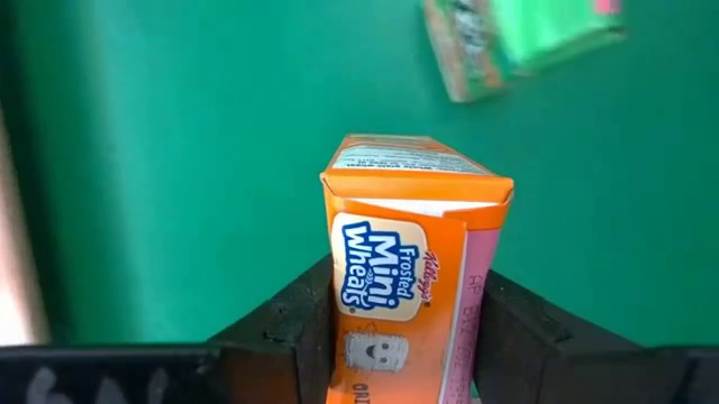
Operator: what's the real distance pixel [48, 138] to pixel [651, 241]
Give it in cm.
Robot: Around 45.3 cm.
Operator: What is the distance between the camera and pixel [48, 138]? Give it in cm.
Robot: Roughly 27.4 cm.
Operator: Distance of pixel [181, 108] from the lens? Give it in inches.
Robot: Close to 10.4 in.
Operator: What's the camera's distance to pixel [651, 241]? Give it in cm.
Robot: About 25.9 cm.
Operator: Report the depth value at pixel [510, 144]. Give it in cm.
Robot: Maybe 25.3 cm.
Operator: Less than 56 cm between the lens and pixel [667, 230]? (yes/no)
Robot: yes
